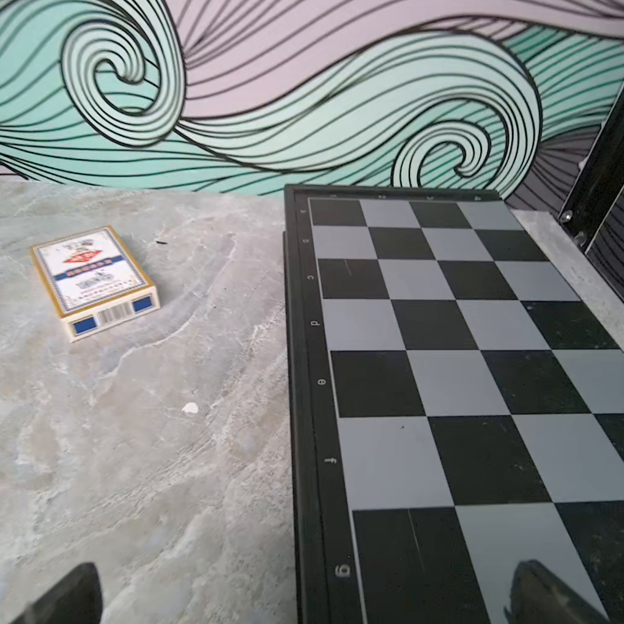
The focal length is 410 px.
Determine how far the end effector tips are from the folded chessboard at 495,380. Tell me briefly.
The separation between the fingertips and the folded chessboard at 495,380 measures 14.8 cm.
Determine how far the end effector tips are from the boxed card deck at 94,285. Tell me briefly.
The separation between the fingertips and the boxed card deck at 94,285 measures 23.1 cm.
